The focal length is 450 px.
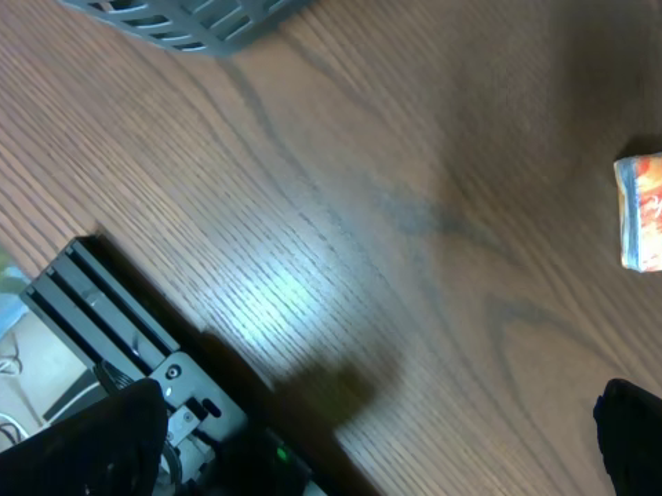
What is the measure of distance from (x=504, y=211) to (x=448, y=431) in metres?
0.162

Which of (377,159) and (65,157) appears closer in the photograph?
(377,159)

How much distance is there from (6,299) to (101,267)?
0.299ft

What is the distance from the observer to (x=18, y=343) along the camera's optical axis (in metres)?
0.354

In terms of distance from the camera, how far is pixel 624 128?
28.2cm

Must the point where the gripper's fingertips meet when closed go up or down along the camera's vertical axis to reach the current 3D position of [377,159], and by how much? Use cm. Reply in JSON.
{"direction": "up", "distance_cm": 9.5}

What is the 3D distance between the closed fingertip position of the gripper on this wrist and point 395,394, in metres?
0.236

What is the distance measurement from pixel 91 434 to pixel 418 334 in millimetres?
257

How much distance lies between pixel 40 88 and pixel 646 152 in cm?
42.5

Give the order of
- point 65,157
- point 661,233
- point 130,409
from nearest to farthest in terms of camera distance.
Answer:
point 130,409
point 661,233
point 65,157

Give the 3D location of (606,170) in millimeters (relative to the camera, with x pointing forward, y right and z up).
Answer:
(286, 187, 53)

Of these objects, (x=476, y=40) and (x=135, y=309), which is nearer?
(x=476, y=40)

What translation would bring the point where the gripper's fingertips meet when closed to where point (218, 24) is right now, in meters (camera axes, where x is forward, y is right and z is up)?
(0.152, -0.069, 0.155)

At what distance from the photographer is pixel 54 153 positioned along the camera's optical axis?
1.120 feet

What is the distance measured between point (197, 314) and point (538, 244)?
0.246m

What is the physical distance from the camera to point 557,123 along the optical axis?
28.8cm

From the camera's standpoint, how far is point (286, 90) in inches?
12.36

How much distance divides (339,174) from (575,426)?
244 millimetres

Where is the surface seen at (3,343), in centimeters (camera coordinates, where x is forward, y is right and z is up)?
(35.6, -24.2, -7.1)

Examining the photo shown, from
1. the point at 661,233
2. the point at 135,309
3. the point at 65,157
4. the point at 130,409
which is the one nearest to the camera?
the point at 130,409

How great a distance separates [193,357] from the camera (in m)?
0.313

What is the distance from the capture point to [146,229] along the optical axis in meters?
0.335

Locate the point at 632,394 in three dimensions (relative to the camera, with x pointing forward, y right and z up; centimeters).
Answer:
(7.8, 5.7, -2.8)

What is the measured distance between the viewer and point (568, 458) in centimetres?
30.1

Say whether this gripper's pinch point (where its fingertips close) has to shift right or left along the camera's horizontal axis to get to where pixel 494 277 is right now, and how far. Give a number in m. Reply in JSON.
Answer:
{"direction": "right", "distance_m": 0.105}

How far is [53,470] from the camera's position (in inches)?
2.71
